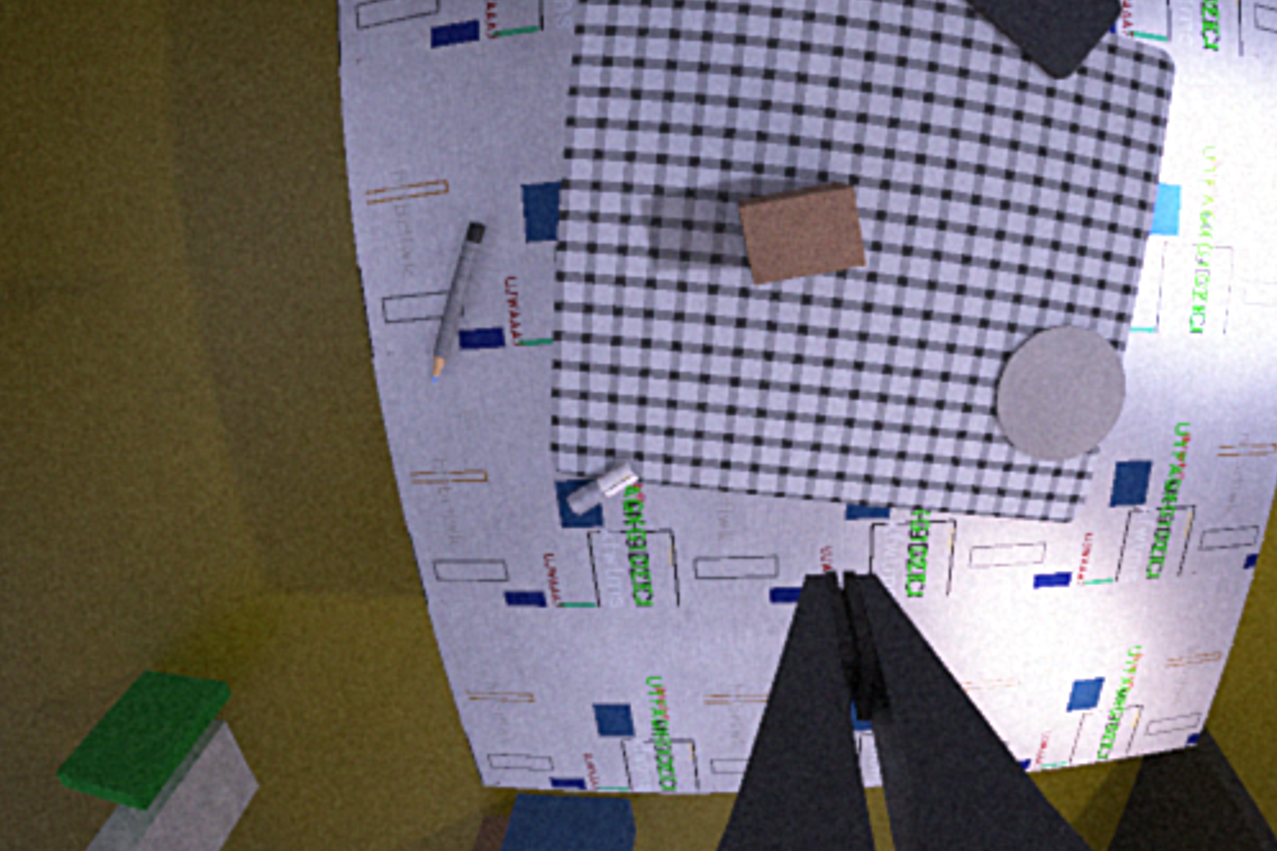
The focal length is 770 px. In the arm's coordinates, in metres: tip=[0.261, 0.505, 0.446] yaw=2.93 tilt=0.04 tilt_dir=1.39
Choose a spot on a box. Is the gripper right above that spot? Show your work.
Box: pixel (801, 231)
Spot straight below the gripper: (775, 276)
Error right in the image ≈ 0.012 m
Error up in the image ≈ 0.034 m
Image right, in the arm's axes = (cos(yaw), sin(yaw)) = (cos(2.93), sin(2.93)) = (-0.978, 0.210)
Image up, in the arm's axes = (-sin(yaw), cos(yaw)) = (-0.210, -0.978)
Move = error right · image right + error up · image up = 0.012 · (-0.978, 0.210) + 0.034 · (-0.210, -0.978) = (-0.019, -0.031) m
Target = tip + move = (0.261, 0.505) + (-0.019, -0.031) = (0.242, 0.474) m
Length of the move = √((-0.019)² + (-0.031)²) = 0.036 m
Lined up (within 0.02 m)? 0.036 ≥ 0.02, so no
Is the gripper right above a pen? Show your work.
Pen: pixel (457, 296)
Spot straight below the gripper: (775, 276)
Error right in the image ≈ -0.197 m
Error up in the image ≈ -0.003 m
Image right, in the arm's axes = (cos(yaw), sin(yaw)) = (cos(2.93), sin(2.93)) = (-0.978, 0.210)
Image up, in the arm's axes = (-sin(yaw), cos(yaw)) = (-0.210, -0.978)
Move = error right · image right + error up · image up = -0.197 · (-0.978, 0.210) + (-0.003) · (-0.210, -0.978) = (0.193, -0.038) m
Target = tip + move = (0.261, 0.505) + (0.193, -0.038) = (0.454, 0.467) m
Length of the move = √(0.193² + (-0.038)²) = 0.197 m
Lined up (within 0.02 m)? 0.197 ≥ 0.02, so no
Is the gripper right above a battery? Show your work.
Battery: pixel (603, 488)
Spot straight below the gripper: (775, 276)
Error right in the image ≈ -0.111 m
Error up in the image ≈ -0.132 m
Image right, in the arm's axes = (cos(yaw), sin(yaw)) = (cos(2.93), sin(2.93)) = (-0.978, 0.210)
Image up, in the arm's axes = (-sin(yaw), cos(yaw)) = (-0.210, -0.978)
Move = error right · image right + error up · image up = -0.111 · (-0.978, 0.210) + (-0.132) · (-0.210, -0.978) = (0.136, 0.106) m
Target = tip + move = (0.261, 0.505) + (0.136, 0.106) = (0.397, 0.611) m
Length of the move = √(0.136² + 0.106²) = 0.172 m
Lined up (within 0.02 m)? 0.172 ≥ 0.02, so no
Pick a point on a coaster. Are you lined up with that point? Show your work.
Coaster: pixel (1060, 393)
Spot straight below the gripper: (775, 276)
Error right in the image ≈ 0.189 m
Error up in the image ≈ -0.072 m
Image right, in the arm's axes = (cos(yaw), sin(yaw)) = (cos(2.93), sin(2.93)) = (-0.978, 0.210)
Image up, in the arm's axes = (-sin(yaw), cos(yaw)) = (-0.210, -0.978)
Move = error right · image right + error up · image up = 0.189 · (-0.978, 0.210) + (-0.072) · (-0.210, -0.978) = (-0.170, 0.110) m
Target = tip + move = (0.261, 0.505) + (-0.170, 0.110) = (0.091, 0.615) m
Length of the move = √((-0.170)² + 0.110²) = 0.202 m
Lined up (within 0.02 m)? 0.202 ≥ 0.02, so no
